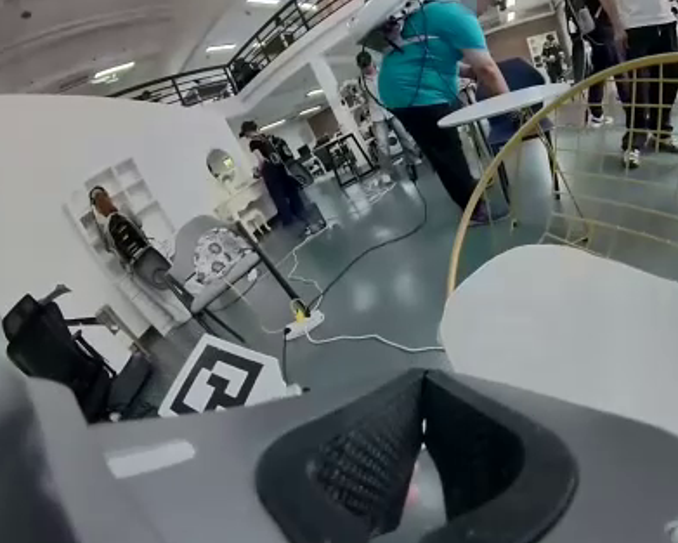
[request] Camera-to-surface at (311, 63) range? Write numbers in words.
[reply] Four hundred ten centimetres.
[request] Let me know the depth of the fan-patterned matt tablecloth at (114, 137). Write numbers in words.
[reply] No fan-patterned matt tablecloth visible.
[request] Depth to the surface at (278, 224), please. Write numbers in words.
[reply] Four hundred eleven centimetres.
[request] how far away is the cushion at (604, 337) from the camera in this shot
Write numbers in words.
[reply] Twenty centimetres.
